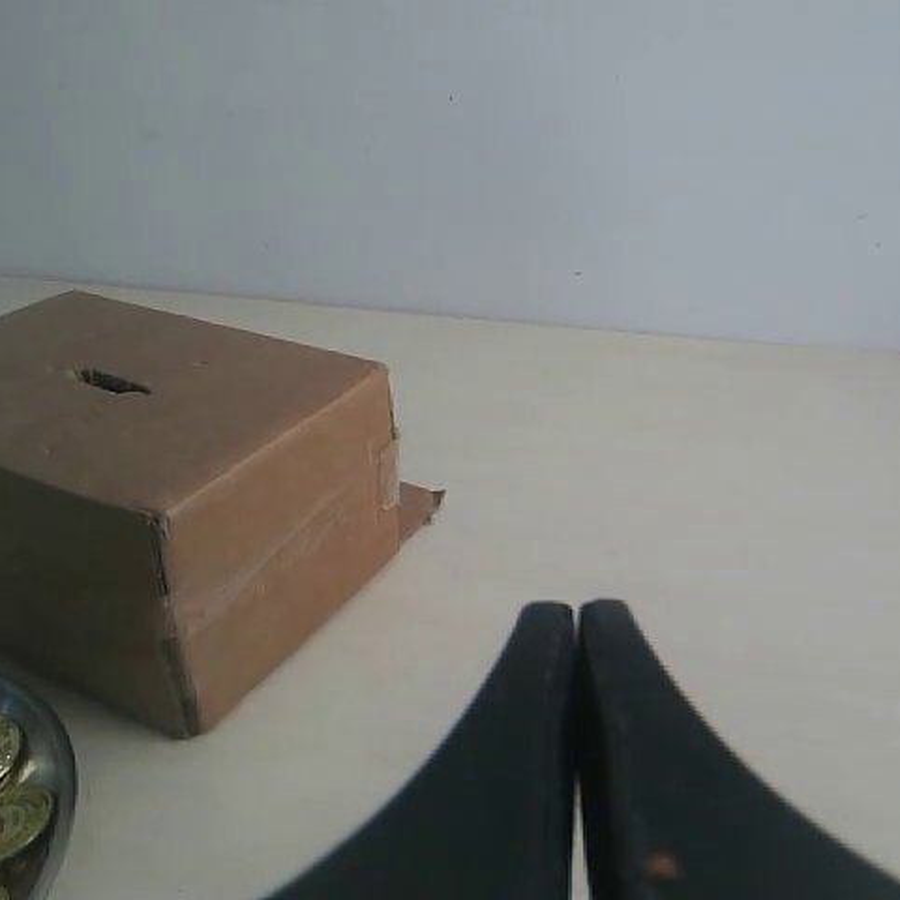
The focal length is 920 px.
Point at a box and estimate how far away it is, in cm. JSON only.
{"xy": [177, 509], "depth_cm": 31.6}
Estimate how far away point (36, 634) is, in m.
0.370
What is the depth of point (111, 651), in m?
0.352
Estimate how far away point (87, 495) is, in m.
0.316
